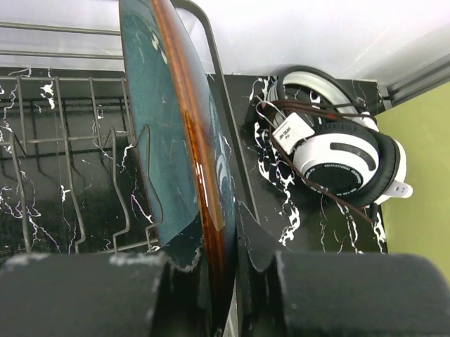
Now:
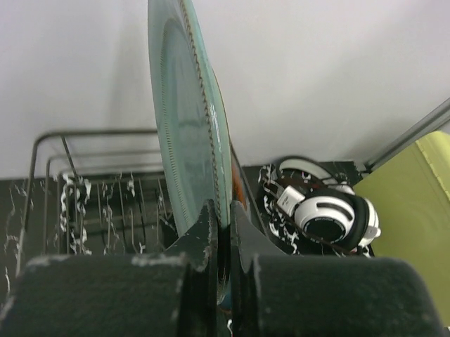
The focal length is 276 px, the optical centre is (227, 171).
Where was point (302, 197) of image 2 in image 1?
[311, 132]
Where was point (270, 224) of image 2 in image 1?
[259, 162]
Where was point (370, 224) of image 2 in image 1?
[399, 178]
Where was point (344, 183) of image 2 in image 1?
[366, 114]
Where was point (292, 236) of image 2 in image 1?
[286, 181]
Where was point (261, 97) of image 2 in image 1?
out of view
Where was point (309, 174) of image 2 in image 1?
[319, 95]
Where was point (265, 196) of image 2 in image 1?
[256, 123]
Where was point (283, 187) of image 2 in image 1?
[284, 114]
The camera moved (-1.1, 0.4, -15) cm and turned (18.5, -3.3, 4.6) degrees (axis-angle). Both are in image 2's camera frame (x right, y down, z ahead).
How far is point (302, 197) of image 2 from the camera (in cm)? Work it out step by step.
In image 1: (311, 132)
Lens distortion: small
Corrected for the turn = (311, 132) rotated by (-18.5, 3.3, -4.6) degrees = (329, 214)
Disparity in x = 329 - 302 = 27 px
Pixels from centre = 329 - 227 = 102 px
Depth = (focal length * move right - pixels from centre * move ahead) / disparity = (276 * (-1.1) - 102 * (-15)) / 27 = (-303.6 - (-1530)) / 27 = 1226.4 / 27 = 45.4 cm
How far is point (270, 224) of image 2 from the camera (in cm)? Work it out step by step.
In image 1: (259, 162)
Lens distortion: small
Corrected for the turn = (259, 162) rotated by (-18.5, 3.3, -4.6) degrees = (280, 250)
Disparity in y = 250 - 224 = 26 px
Pixels from centre = 250 - 171 = 79 px
Depth = (focal length * move down - pixels from centre * move ahead) / disparity = (276 * 0.4 - 79 * (-15)) / 26 = (110.4 - (-1185)) / 26 = 1295.4 / 26 = 49.8 cm
